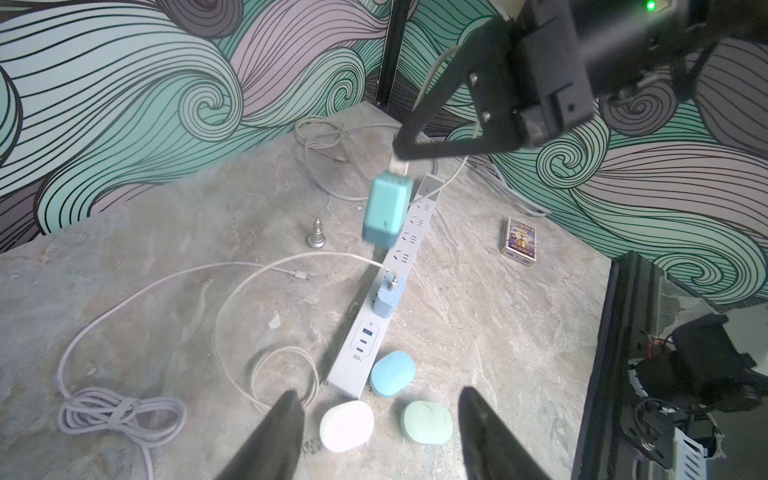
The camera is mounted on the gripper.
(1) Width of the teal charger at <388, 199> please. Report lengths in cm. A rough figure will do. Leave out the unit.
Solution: 3
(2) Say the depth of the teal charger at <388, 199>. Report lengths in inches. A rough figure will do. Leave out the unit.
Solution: 7
